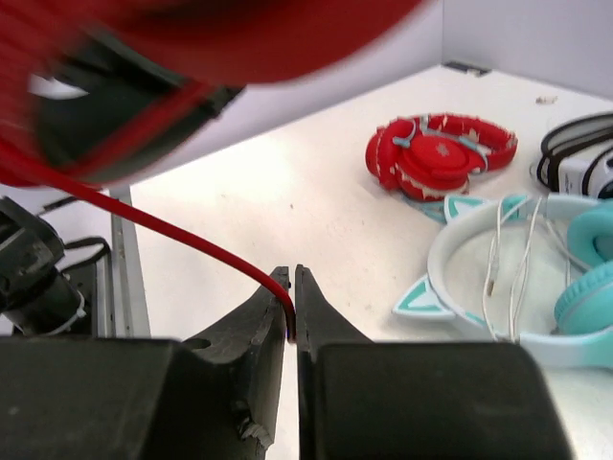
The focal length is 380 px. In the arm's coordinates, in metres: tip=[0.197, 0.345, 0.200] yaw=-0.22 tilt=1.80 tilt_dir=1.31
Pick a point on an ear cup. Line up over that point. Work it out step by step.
Ear cup: pixel (584, 309)
Going straight down, the gripper lands: below the image
Error right in the image ~ 0.175 m
Error up in the image ~ 0.063 m
Image right, in the arm's axes = (cos(yaw), sin(yaw)) = (cos(-0.22), sin(-0.22)) = (0.976, -0.218)
Image up, in the arm's axes = (-sin(yaw), cos(yaw)) = (0.218, 0.976)
Move = error right * image right + error up * image up = 0.175 * (0.976, -0.218) + 0.063 * (0.218, 0.976) = (0.185, 0.023) m
Goal = tip + move = (0.197, 0.345) + (0.185, 0.023) = (0.382, 0.368) m
Distance to move = sqrt(0.185**2 + 0.023**2) = 0.186 m
Lined up before moving (within 0.02 m)? 0.186 >= 0.02, so no
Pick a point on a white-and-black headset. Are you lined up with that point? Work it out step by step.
White-and-black headset: pixel (576, 163)
Going straight down, the gripper lands: below the image
Error right in the image ~ 0.257 m
Error up in the image ~ 0.232 m
Image right, in the arm's axes = (cos(yaw), sin(yaw)) = (cos(-0.22), sin(-0.22)) = (0.976, -0.218)
Image up, in the arm's axes = (-sin(yaw), cos(yaw)) = (0.218, 0.976)
Move = error right * image right + error up * image up = 0.257 * (0.976, -0.218) + 0.232 * (0.218, 0.976) = (0.301, 0.170) m
Goal = tip + move = (0.197, 0.345) + (0.301, 0.170) = (0.498, 0.515) m
Distance to move = sqrt(0.301**2 + 0.170**2) = 0.346 m
Lined up (within 0.02 m)? 0.346 >= 0.02, so no
